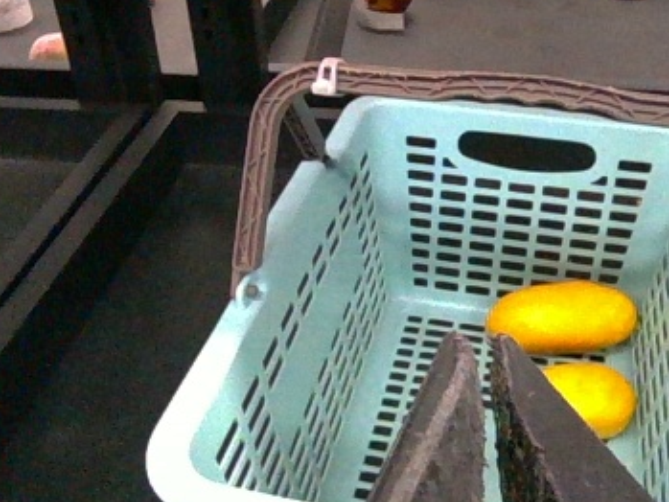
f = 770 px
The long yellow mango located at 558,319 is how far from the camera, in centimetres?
That's 59.1 centimetres.
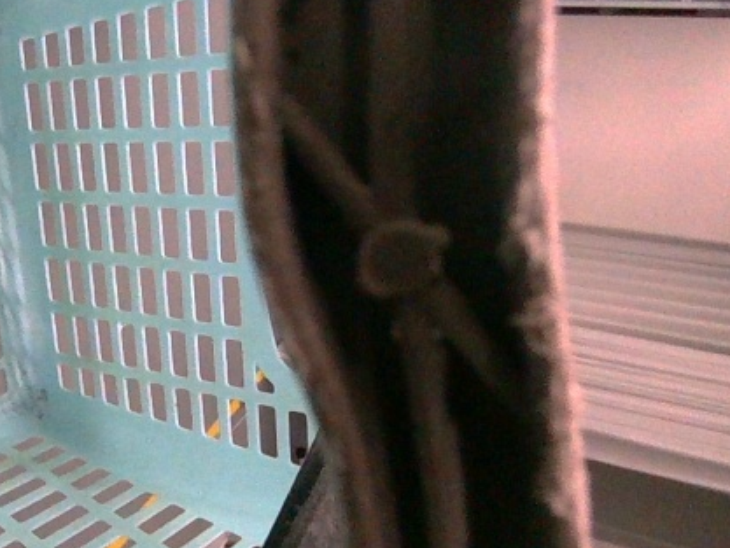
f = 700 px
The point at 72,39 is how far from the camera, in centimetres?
That's 27.7 centimetres.
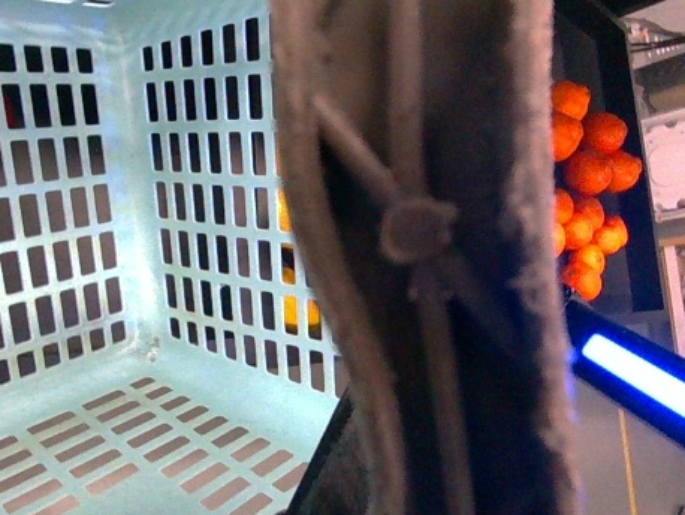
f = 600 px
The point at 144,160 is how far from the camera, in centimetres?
That's 34.1 centimetres.
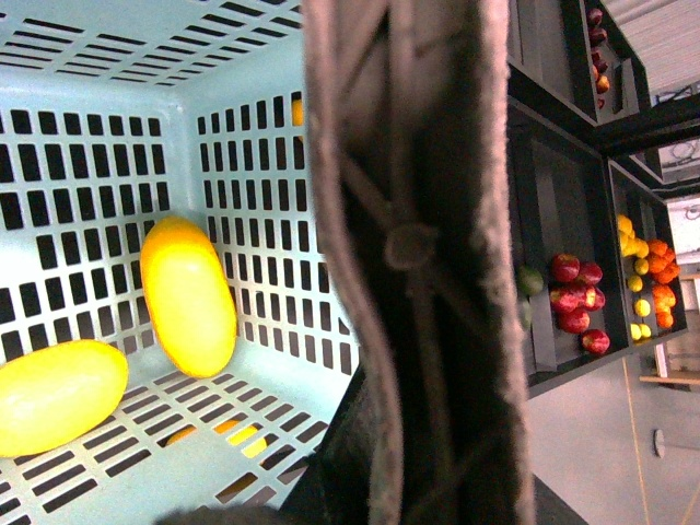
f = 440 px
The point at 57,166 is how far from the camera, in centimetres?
That's 26.3 centimetres.
